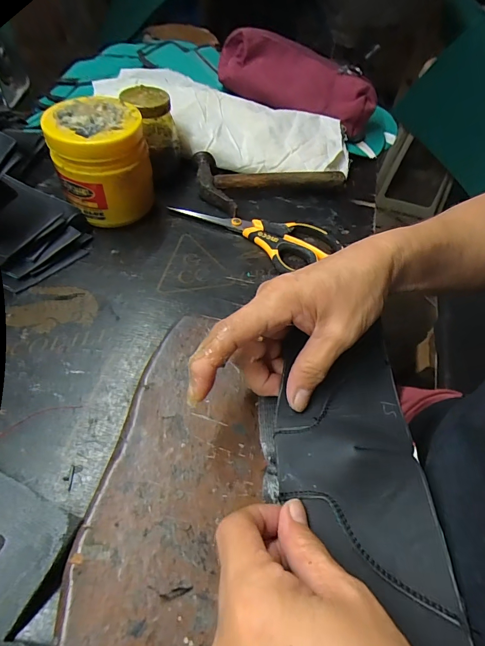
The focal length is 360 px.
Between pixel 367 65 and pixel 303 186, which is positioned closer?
pixel 303 186

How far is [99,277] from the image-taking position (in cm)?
35.7

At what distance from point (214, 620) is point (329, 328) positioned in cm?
16.9

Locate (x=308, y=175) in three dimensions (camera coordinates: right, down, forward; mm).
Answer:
(83, -185, 452)

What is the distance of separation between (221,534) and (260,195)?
389 millimetres

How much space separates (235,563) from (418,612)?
98mm

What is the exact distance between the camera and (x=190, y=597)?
0.631 ft

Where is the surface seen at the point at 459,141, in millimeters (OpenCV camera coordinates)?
(1005, -838, 1671)

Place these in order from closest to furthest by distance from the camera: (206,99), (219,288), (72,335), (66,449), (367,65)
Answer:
(66,449), (72,335), (219,288), (206,99), (367,65)

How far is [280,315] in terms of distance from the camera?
21.8 cm

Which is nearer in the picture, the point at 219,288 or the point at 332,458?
the point at 332,458

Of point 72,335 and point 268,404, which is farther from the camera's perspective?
point 72,335

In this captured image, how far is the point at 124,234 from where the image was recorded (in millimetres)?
396

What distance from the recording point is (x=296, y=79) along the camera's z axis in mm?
510

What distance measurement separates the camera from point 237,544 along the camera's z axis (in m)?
0.16

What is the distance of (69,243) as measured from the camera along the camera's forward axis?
367 millimetres

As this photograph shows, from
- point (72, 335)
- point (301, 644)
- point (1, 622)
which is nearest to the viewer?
point (301, 644)

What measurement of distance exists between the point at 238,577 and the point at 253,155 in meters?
0.45

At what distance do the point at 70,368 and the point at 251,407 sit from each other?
0.15 m

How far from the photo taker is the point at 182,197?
17.68 inches

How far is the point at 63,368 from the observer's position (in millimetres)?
292

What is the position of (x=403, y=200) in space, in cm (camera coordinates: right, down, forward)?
(81.0, -61.9, 181.7)

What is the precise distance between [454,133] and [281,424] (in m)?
1.92
